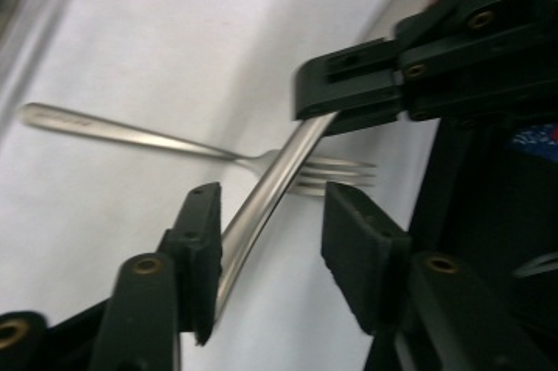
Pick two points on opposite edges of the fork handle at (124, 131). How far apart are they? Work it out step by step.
Actual span ≈ 12.2 cm
Opposite edges: (20, 111), (238, 155)
Apparent span = √((238 - 20)² + (155 - 111)²) = 222 px
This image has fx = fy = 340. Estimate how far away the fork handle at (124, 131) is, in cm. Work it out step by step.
Depth = focal length · actual span / apparent span = 340 · 12.2 / 222 = 18.7 cm
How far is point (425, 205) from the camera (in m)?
0.199
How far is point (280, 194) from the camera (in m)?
0.131
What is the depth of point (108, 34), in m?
0.195
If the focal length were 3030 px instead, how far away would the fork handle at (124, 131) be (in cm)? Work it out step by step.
Depth = focal length · actual span / apparent span = 3030 · 12.2 / 222 = 166.5 cm
